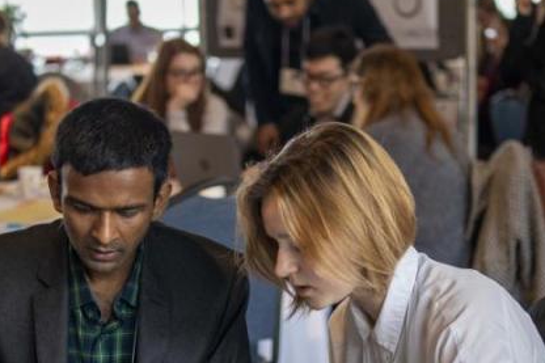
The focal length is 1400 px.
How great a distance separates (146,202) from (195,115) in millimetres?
3818

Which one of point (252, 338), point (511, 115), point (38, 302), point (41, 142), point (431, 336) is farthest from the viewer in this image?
point (511, 115)

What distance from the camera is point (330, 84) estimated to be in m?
5.25

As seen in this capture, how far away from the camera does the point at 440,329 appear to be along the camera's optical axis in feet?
6.27

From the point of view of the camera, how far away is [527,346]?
1929 mm

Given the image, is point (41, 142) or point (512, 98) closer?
point (41, 142)

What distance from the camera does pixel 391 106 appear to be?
4623mm

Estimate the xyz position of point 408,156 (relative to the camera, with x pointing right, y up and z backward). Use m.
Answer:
(0.44, 0.08, -4.50)

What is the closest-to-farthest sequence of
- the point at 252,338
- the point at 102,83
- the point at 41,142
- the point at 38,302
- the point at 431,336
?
the point at 431,336
the point at 38,302
the point at 252,338
the point at 41,142
the point at 102,83

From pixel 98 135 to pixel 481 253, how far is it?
244 centimetres

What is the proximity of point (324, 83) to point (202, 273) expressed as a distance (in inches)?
114

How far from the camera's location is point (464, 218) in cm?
454

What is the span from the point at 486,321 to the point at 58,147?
79cm

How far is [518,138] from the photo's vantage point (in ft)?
27.1

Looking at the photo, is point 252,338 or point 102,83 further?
point 102,83

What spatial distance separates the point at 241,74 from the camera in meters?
7.20

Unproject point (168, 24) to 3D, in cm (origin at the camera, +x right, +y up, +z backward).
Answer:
(-62, 94, -843)

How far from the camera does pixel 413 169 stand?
449cm

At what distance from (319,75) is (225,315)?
2908mm

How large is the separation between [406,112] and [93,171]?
8.12 ft

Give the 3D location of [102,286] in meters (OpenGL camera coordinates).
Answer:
(-0.29, -0.18, -2.37)

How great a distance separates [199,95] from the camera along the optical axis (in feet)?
20.0

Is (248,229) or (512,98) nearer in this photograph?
(248,229)
